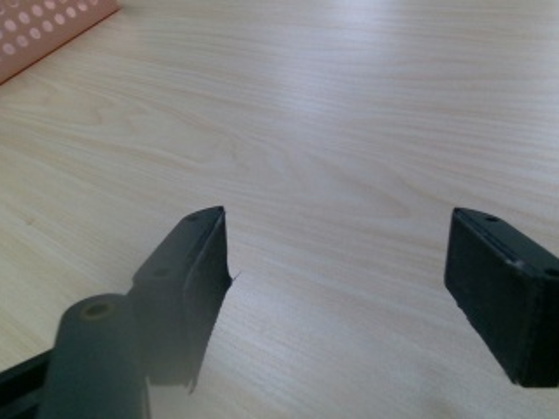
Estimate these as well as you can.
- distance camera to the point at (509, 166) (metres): 0.185
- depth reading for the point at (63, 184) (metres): 0.258
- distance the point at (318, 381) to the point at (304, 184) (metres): 0.103
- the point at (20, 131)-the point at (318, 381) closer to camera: point at (318, 381)
